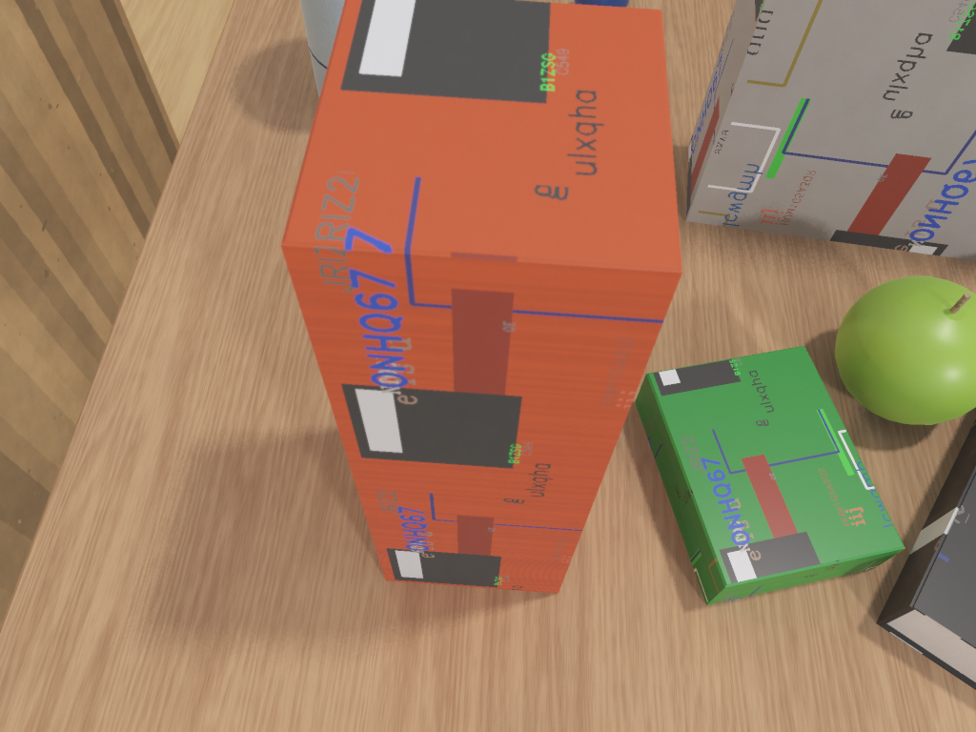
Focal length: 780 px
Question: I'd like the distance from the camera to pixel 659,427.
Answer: 31.5 cm.

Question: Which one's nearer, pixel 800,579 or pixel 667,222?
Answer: Pixel 667,222.

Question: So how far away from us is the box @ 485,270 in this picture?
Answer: 13.0 cm.

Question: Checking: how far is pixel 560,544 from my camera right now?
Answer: 24.8 cm.

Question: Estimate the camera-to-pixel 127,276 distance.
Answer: 109.1 cm.

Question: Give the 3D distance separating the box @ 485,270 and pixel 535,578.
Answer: 17.8 cm.

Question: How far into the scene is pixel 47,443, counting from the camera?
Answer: 92.1 cm.

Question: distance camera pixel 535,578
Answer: 28.2 cm.

